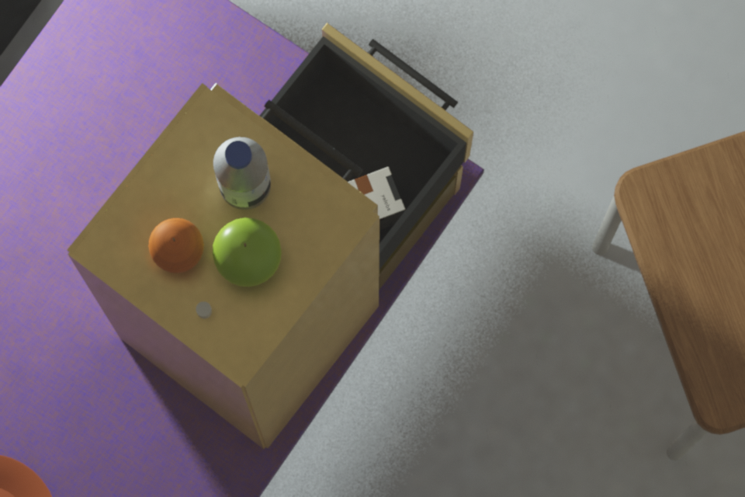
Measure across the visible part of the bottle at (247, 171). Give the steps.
Physical span ≈ 5.9 cm
Endpoints: (216, 178), (267, 168)
Apparent span = sqrt((267 - 216)^2 + (178 - 168)^2) = 52 px
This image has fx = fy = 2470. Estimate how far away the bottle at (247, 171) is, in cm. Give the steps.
Distance from the camera = focal length * physical span / apparent span = 2470 * 5.9 / 52 = 280.2 cm
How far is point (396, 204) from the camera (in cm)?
330.0
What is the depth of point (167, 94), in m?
3.571
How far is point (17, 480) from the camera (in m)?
3.449
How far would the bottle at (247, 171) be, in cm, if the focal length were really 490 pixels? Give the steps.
Distance from the camera = focal length * physical span / apparent span = 490 * 5.9 / 52 = 55.6 cm
